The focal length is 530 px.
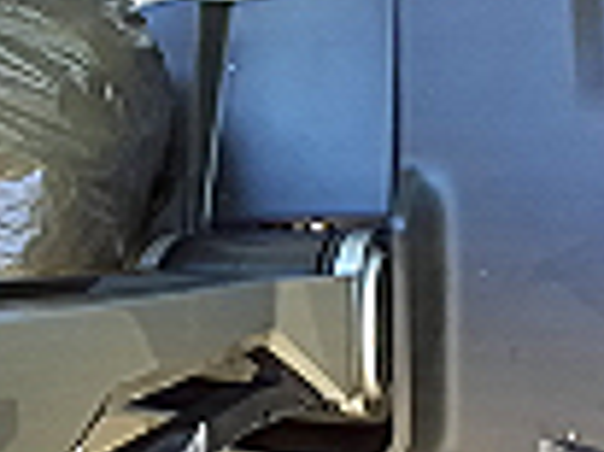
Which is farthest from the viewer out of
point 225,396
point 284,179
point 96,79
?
point 284,179

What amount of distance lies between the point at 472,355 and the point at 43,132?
313 mm

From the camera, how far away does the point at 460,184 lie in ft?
1.284

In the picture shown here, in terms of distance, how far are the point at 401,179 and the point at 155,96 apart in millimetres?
200

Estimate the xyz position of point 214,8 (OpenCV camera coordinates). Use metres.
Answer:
(-0.088, -0.219, 0.525)

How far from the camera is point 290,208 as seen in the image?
0.478 metres

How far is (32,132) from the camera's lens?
303 mm

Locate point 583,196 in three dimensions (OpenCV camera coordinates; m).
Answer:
(0.195, -0.021, 0.368)

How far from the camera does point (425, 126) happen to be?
409 mm

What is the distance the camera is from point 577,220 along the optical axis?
14.45 inches

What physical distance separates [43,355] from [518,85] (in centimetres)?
35.9

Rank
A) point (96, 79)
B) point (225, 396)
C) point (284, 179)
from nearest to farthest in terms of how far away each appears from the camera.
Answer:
point (225, 396) < point (96, 79) < point (284, 179)

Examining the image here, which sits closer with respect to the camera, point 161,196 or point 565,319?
point 565,319

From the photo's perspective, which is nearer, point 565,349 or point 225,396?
point 225,396

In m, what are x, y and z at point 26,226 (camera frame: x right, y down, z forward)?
(-0.159, 0.000, 0.305)

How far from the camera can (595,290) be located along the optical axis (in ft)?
1.179

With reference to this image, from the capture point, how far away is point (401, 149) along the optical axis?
0.415 m

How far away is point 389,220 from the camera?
1.299 feet

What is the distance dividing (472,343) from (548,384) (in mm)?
55

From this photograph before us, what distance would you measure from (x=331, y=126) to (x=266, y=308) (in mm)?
259

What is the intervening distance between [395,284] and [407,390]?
2.88 inches

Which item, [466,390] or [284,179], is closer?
[466,390]

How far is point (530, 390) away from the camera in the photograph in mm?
363
